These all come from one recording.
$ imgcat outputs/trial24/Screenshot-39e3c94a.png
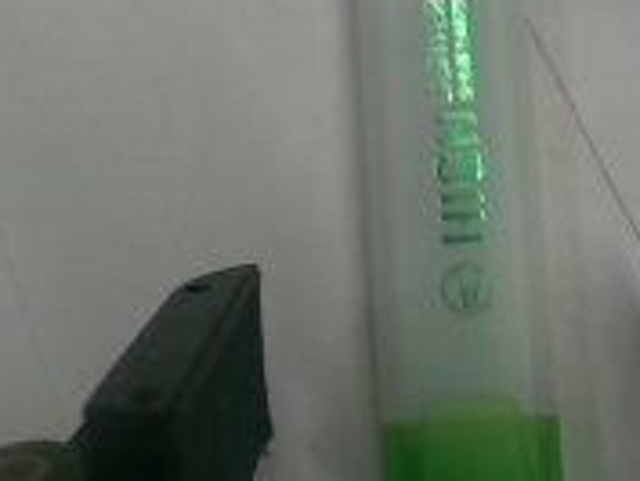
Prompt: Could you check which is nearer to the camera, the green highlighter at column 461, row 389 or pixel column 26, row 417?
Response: the green highlighter at column 461, row 389

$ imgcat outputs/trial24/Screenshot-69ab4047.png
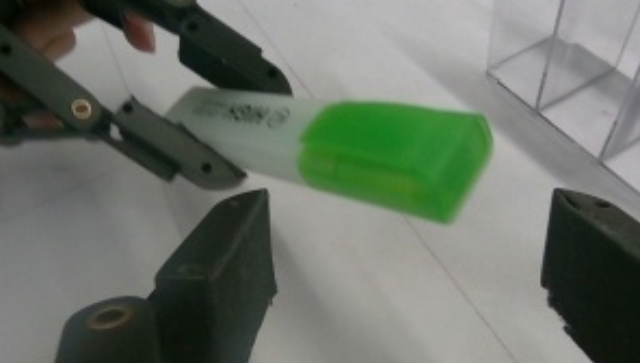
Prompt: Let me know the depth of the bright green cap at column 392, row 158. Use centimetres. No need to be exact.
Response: about 10 centimetres

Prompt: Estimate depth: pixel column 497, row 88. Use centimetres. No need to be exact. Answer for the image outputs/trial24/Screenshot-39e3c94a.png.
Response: about 12 centimetres

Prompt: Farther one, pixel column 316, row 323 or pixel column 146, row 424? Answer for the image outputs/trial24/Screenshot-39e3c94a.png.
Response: pixel column 316, row 323

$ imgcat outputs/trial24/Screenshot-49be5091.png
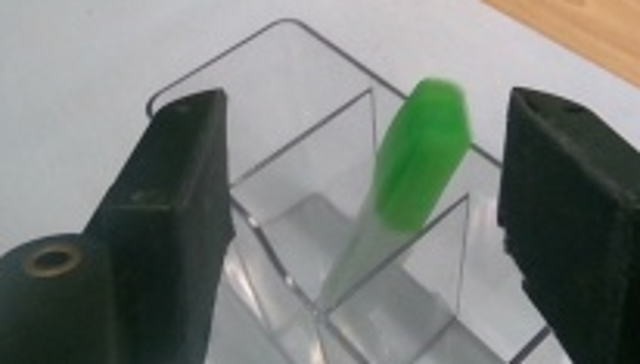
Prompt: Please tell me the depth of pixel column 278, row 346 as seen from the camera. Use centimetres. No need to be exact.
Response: about 27 centimetres

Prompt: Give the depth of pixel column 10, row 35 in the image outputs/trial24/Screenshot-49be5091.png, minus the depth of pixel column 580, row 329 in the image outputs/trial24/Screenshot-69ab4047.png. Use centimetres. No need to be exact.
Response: 32 centimetres

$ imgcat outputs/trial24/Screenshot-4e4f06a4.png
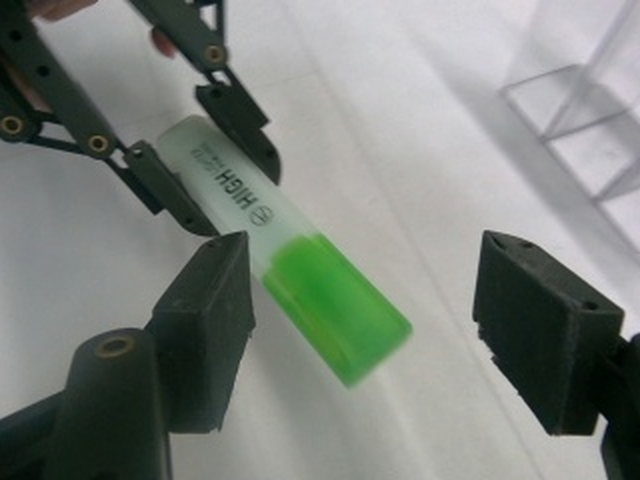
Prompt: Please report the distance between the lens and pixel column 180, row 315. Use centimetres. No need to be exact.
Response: about 7 centimetres

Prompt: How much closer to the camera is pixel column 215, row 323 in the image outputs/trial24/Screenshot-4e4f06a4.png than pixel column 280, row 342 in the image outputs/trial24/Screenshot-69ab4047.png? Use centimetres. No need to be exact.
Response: 11 centimetres

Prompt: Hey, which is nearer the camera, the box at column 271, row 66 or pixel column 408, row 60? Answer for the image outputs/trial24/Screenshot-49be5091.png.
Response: the box at column 271, row 66

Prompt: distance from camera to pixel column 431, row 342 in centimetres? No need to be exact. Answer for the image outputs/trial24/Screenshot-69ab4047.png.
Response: about 17 centimetres

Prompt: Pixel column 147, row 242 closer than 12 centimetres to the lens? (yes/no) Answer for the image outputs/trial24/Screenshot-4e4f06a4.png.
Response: no

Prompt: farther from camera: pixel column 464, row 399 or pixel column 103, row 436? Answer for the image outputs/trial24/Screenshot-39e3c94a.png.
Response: pixel column 464, row 399

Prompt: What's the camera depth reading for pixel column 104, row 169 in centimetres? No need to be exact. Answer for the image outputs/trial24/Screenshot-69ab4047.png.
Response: about 26 centimetres

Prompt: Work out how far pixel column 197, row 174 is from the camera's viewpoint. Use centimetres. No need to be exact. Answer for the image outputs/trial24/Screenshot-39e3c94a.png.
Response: about 13 centimetres

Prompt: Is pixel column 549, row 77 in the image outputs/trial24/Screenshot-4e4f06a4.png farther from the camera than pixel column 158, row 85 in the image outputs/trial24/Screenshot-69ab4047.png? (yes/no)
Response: no

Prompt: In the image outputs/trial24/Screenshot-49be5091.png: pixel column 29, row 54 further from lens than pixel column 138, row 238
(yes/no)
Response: yes

